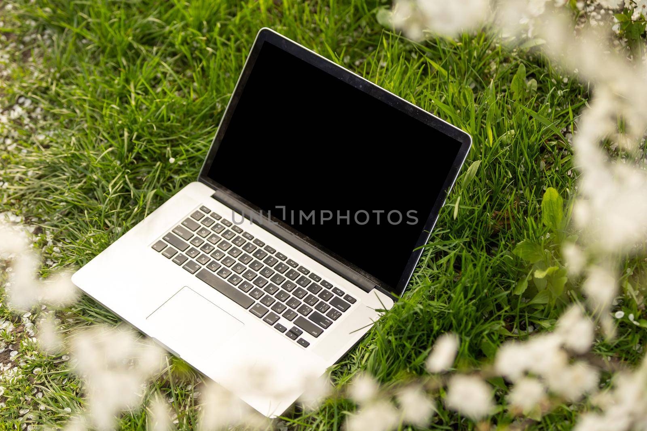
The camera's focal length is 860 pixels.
Query: Depth of the laptop screen near (333, 162) from the viewer (metres)? Answer in a sentence.
Result: Measured from the camera, the laptop screen near (333, 162) is 1.28 m away.
Query: what depth is the space bar key near (225, 289) at
Report lengths in metres. Answer in a sentence.
Result: From the viewpoint of this photo, the space bar key near (225, 289) is 1.29 m away.
Query: In this image, which is closer: point (397, 181) or point (120, 204)? Answer in a sentence.
Result: Of point (397, 181) and point (120, 204), nearest the camera position is point (397, 181).
Query: I want to know how far the laptop keyboard is from the camera. Report lengths in metres. Answer in a sentence.
Result: The range from the camera to the laptop keyboard is 1.30 m.
Query: Which is further into the scene, the laptop near (286, 226) or point (414, 53)? Answer in a sentence.
Result: Between point (414, 53) and the laptop near (286, 226), the one that lies farther from the camera is point (414, 53).
Query: Depth of point (136, 360) from the viewer (metres)? Answer in a sentence.
Result: Along the camera's viewing axis, point (136, 360) is 1.31 m out.
